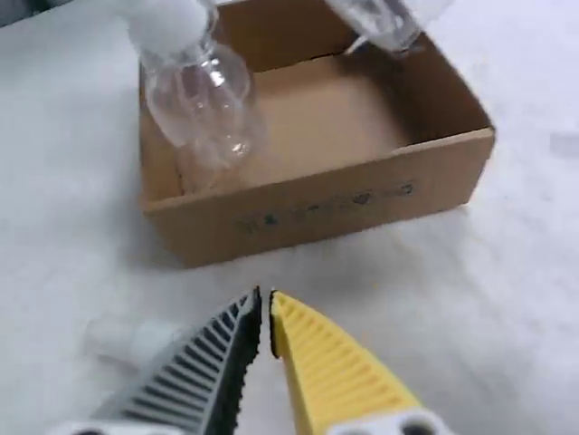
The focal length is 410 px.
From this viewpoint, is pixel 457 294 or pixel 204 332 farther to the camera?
pixel 457 294

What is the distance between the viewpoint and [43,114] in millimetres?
293

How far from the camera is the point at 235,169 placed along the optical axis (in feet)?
0.802

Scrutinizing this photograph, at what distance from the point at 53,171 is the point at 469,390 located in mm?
260

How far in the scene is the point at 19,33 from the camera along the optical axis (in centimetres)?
36.2

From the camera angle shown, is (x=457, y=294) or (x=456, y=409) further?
(x=457, y=294)

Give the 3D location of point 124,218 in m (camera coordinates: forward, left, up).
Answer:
(0.232, 0.094, 0.000)

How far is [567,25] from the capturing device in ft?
0.967

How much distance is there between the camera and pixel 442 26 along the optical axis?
12.13 inches

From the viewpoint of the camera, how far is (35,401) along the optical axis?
17.9cm

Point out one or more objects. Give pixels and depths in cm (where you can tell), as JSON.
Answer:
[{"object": "box", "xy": [317, 213], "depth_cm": 19.7}, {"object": "capped bottle", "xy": [194, 91]}, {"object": "clear loose cap", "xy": [127, 337]}]

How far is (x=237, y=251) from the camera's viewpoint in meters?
0.207

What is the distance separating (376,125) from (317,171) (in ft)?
0.326

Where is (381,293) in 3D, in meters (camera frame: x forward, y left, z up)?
(0.192, -0.043, -0.035)

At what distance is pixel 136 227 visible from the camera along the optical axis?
0.228 m

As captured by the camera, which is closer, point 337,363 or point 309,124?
point 337,363

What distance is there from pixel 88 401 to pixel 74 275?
0.220 feet

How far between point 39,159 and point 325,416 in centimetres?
26.5
